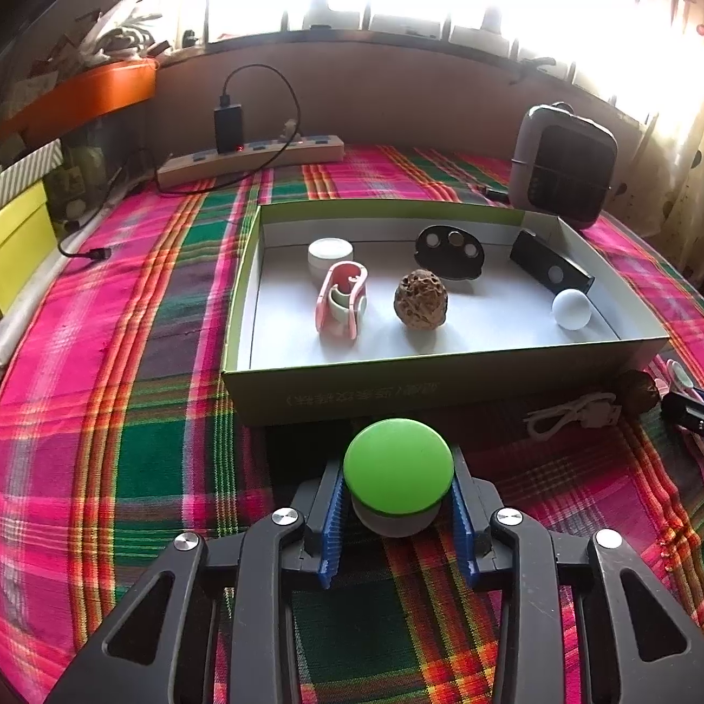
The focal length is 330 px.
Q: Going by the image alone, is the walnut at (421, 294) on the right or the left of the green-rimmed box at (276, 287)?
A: right
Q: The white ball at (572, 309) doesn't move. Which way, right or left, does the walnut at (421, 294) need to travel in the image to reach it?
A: right
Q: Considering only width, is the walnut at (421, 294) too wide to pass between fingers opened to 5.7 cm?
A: No.
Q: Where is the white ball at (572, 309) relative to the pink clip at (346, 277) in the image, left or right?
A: right
